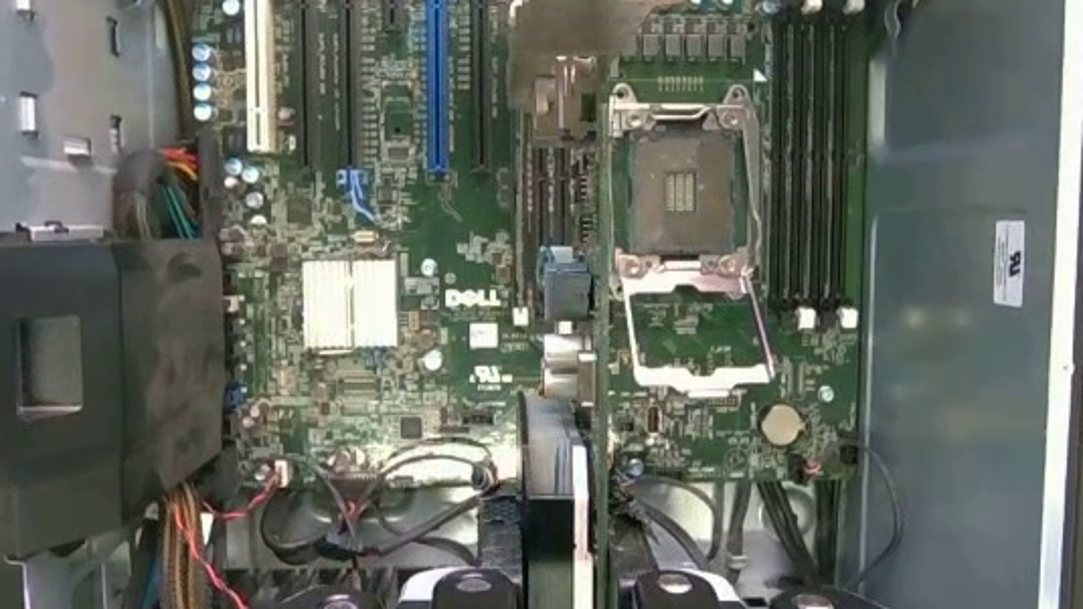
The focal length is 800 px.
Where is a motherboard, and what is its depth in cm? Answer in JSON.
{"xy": [444, 247], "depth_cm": 38.1}
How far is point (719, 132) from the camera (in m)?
0.380
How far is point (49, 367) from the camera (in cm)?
25.1
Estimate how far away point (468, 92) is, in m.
0.375
